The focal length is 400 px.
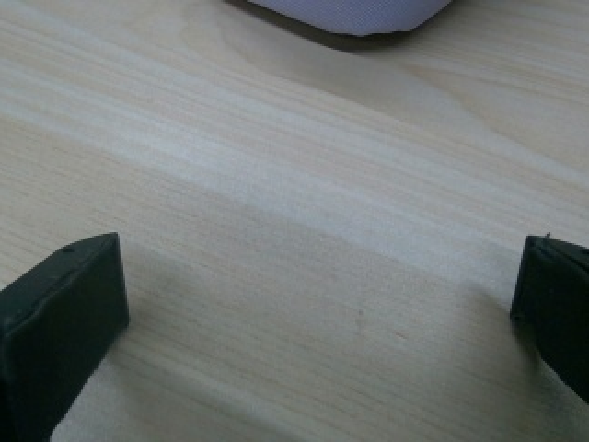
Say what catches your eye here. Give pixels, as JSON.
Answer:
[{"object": "case", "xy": [348, 11]}]

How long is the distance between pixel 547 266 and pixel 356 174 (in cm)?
5.4

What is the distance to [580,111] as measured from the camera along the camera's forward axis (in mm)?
129

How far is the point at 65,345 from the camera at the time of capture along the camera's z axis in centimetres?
6.1

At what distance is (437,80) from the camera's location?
13.4cm

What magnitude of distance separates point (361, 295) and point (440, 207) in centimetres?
3.5

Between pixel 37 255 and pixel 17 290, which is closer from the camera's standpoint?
pixel 17 290

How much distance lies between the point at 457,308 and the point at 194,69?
0.359 feet

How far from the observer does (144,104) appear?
0.415 feet

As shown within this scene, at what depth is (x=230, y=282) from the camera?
0.329 ft

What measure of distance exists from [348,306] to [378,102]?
6.8cm

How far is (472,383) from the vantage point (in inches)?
3.58

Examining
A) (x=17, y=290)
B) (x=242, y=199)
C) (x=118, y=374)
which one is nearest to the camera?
(x=17, y=290)

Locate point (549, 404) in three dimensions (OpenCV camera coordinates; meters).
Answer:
(0.056, 0.040, 0.089)

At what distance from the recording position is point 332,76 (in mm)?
134

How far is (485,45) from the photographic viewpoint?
142 millimetres

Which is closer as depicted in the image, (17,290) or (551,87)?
(17,290)

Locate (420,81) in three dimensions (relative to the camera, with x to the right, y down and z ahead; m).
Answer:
(0.042, -0.046, 0.133)
